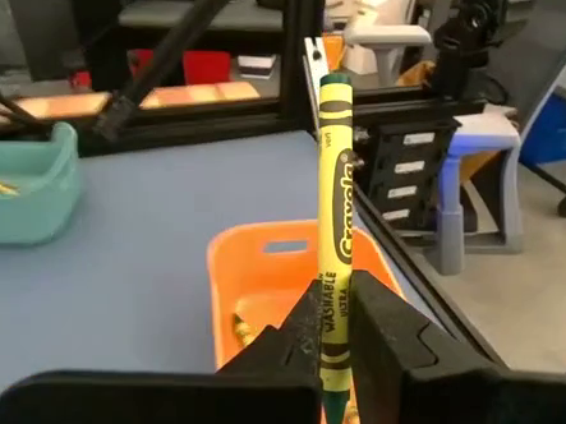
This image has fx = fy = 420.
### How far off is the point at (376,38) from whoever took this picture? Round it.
1.27 metres.

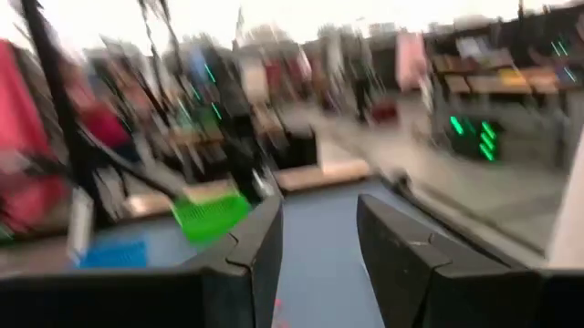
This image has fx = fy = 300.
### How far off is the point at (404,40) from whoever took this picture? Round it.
3.93 metres.

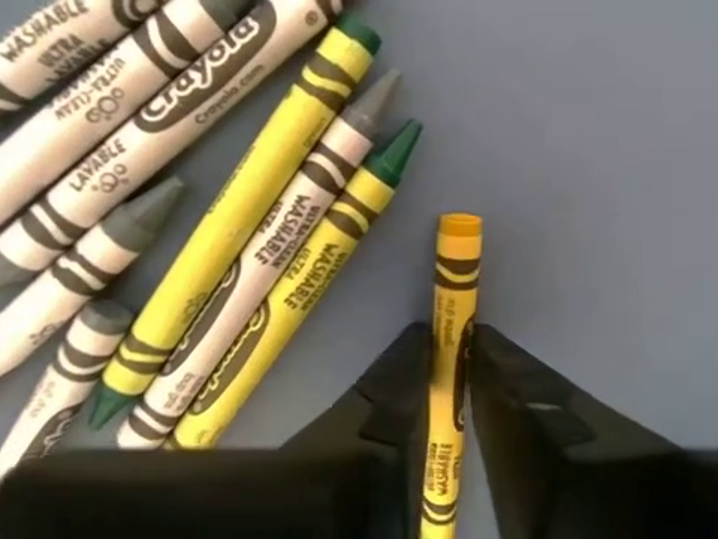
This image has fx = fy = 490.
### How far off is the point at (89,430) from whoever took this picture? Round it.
0.11 metres.

